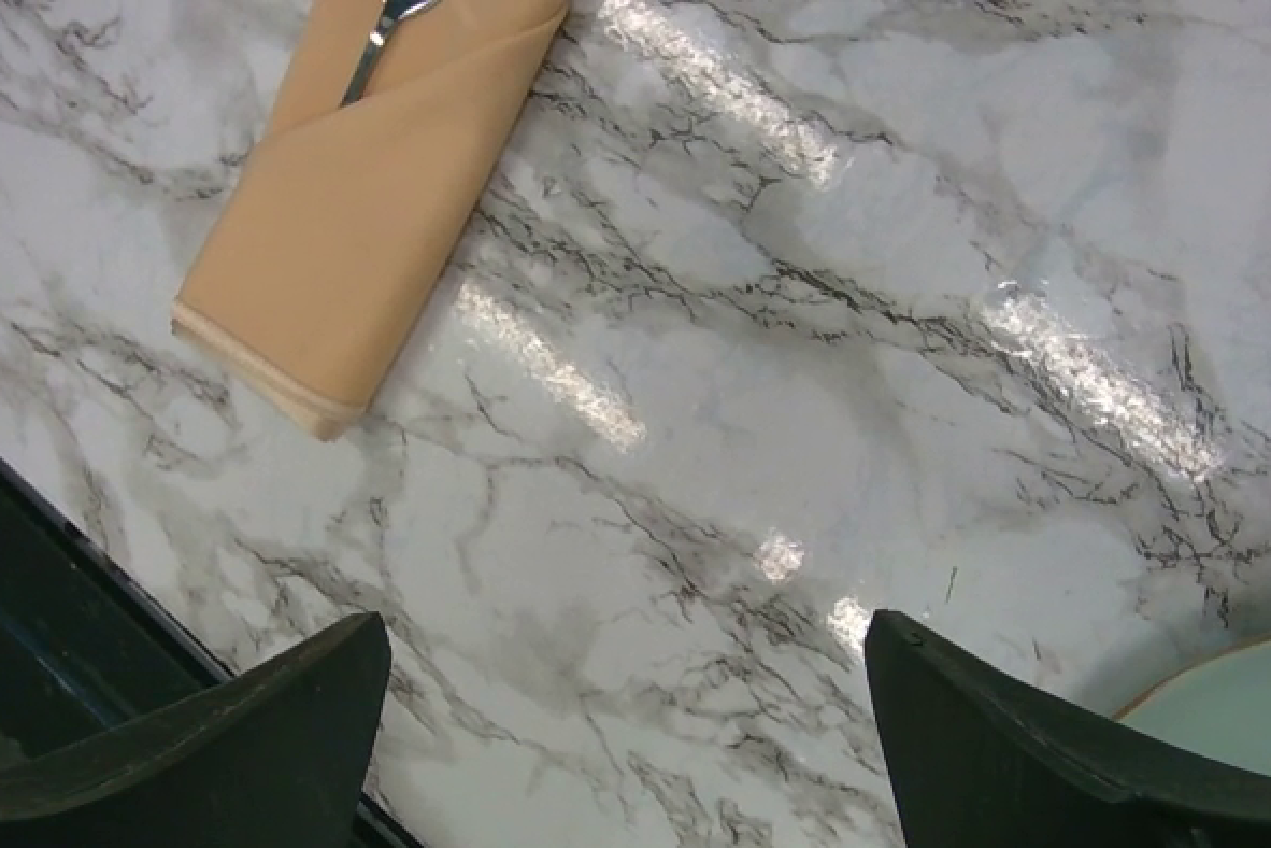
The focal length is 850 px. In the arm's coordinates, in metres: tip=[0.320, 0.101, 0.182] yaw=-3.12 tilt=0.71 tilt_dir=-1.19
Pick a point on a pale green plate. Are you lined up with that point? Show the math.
Pale green plate: at (1257, 709)
Spot straight below the gripper: (773, 481)
Offset right in the image ~ 0.156 m
Offset up in the image ~ -0.063 m
Image right, in the arm's axes = (cos(yaw), sin(yaw)) = (cos(-3.12), sin(-3.12)) = (-1.000, -0.022)
Image up, in the arm's axes = (-sin(yaw), cos(yaw)) = (0.022, -1.000)
Move = offset right * image right + offset up * image up = 0.156 * (-1.000, -0.022) + (-0.063) * (0.022, -1.000) = (-0.157, 0.060) m
New position = tip + move = (0.320, 0.101) + (-0.157, 0.060) = (0.163, 0.161) m
Length of the move = sqrt((-0.157)**2 + 0.060**2) = 0.168 m
Lined up (within 0.02 m)? 0.168 >= 0.02, so no
